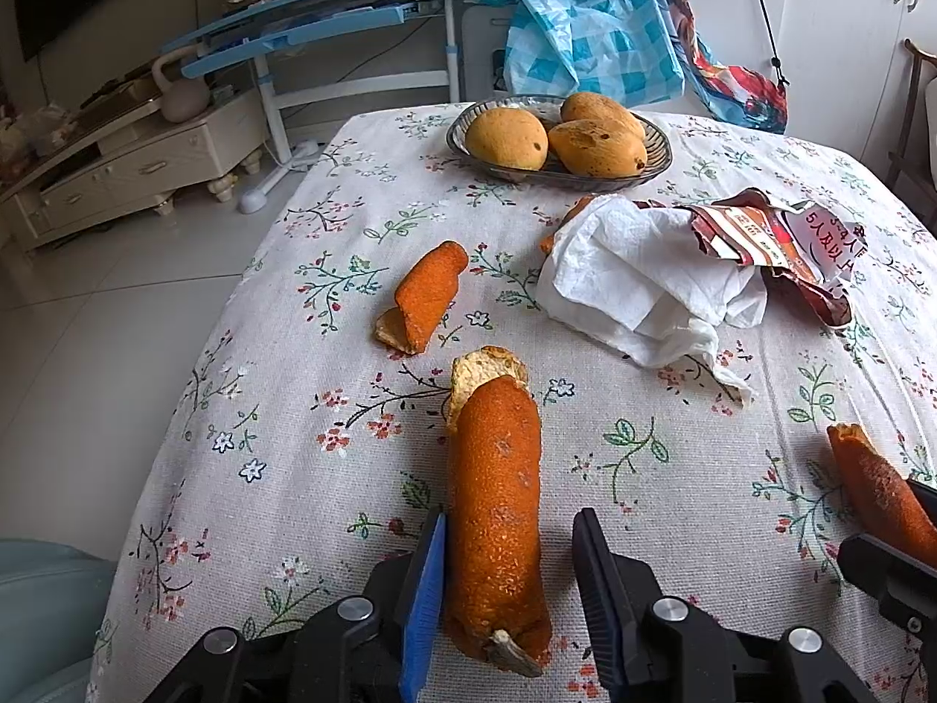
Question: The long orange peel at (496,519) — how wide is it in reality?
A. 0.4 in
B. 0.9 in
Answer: B

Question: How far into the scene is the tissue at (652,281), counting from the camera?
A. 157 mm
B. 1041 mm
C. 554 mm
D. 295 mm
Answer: A

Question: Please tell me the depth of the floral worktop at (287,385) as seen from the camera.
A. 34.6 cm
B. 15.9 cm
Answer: B

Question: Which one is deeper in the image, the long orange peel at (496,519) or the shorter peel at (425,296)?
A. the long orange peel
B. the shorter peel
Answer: B

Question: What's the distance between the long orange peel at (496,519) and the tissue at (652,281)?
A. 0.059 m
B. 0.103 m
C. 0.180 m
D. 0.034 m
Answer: B

